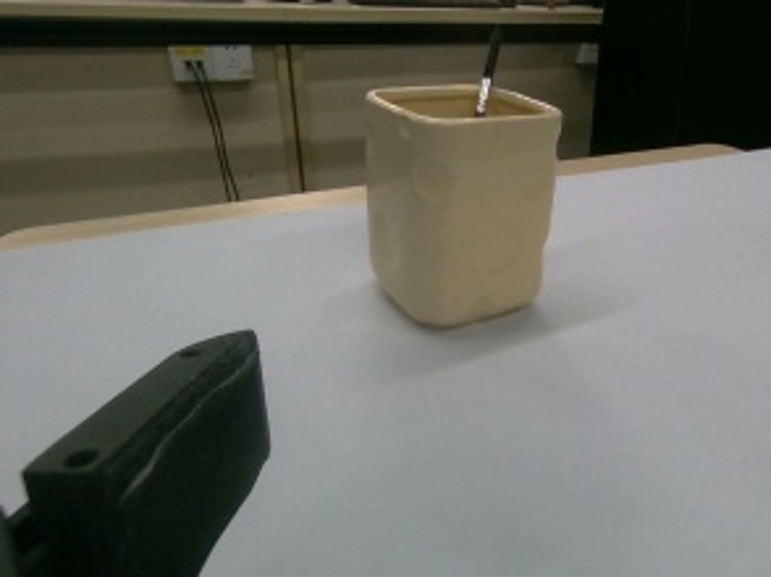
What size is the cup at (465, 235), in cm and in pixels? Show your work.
Physical size ≈ 13.3 cm
Opposite edges: (462, 85), (468, 321)
Size in the image = √((468 - 462)² + (321 - 85)²) = 236 px
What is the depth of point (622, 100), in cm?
145.3
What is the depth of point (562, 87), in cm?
183.7
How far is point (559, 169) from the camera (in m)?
0.63
